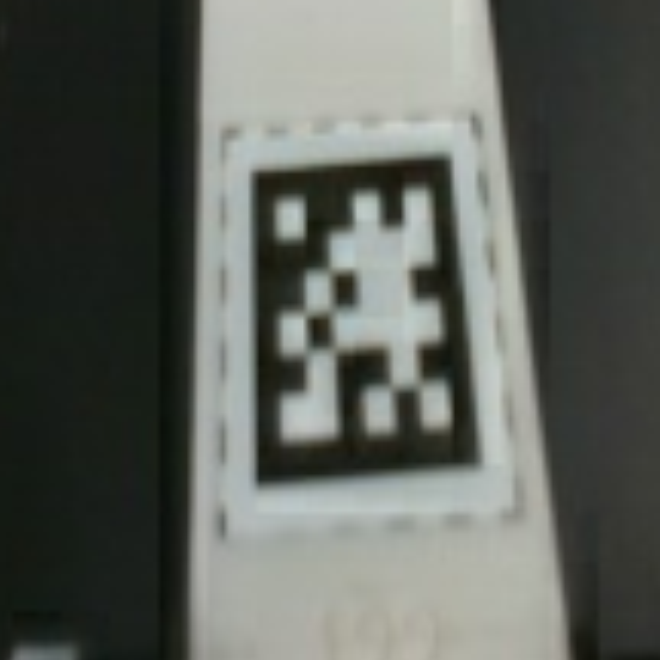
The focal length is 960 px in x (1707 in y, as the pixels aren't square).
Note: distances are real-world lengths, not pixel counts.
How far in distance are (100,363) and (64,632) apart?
36 millimetres

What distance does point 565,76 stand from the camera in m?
0.255

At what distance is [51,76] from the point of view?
240mm

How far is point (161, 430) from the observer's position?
0.229 meters

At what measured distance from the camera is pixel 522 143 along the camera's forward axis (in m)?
0.251

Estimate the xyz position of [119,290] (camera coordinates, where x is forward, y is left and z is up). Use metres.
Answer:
(0.233, 0.051, 0.005)

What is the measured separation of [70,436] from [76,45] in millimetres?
57

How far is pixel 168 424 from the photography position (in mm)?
229

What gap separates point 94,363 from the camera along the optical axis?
23.0 cm

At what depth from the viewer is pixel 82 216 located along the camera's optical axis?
0.772ft

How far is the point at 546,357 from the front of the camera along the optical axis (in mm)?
241

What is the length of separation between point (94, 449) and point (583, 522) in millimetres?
117

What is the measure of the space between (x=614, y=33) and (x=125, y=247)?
13.3 cm

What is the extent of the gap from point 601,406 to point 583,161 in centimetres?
3.7

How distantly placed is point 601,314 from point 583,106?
0.032m

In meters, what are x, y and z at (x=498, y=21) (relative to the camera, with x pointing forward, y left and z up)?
(0.256, -0.045, 0.046)

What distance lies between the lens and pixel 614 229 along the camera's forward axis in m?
0.249

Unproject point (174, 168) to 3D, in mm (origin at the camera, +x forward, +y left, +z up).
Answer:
(240, 39, 23)
